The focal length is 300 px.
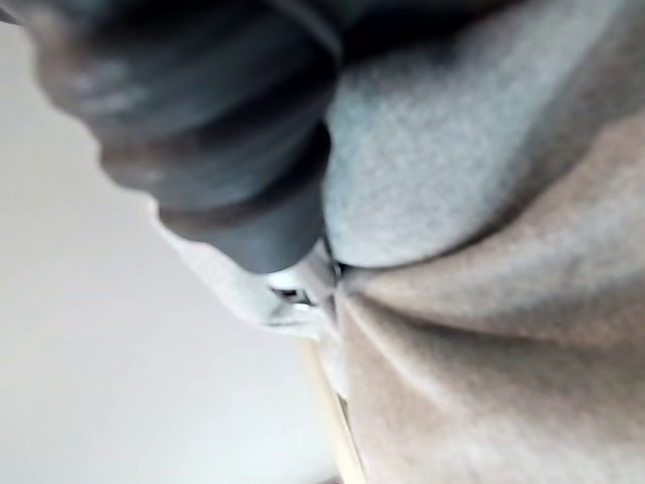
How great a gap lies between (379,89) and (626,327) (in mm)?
79

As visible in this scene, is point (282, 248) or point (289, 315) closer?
point (282, 248)

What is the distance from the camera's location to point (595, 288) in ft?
0.234

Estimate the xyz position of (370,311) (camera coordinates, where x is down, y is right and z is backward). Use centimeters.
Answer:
(1.6, 1.6, -8.5)

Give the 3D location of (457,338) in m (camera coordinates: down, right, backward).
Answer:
(0.022, 0.037, -0.079)

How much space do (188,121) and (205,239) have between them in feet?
0.081

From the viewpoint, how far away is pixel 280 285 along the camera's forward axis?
0.086 m

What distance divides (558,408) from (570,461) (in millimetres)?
10

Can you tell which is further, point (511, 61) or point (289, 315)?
point (289, 315)

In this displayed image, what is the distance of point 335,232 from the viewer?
84 millimetres

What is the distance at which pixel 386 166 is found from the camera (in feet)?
0.246

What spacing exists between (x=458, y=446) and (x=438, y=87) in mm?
85

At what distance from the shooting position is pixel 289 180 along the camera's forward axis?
6.3cm

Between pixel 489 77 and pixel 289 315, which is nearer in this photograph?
pixel 489 77

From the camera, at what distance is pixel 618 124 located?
0.215 ft

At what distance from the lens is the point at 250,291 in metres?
0.093

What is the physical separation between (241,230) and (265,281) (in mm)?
29

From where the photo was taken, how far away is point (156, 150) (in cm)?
5.6

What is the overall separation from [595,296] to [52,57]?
120 millimetres

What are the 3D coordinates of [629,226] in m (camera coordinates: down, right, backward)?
(-0.007, 0.071, -0.067)

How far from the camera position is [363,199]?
3.08 inches
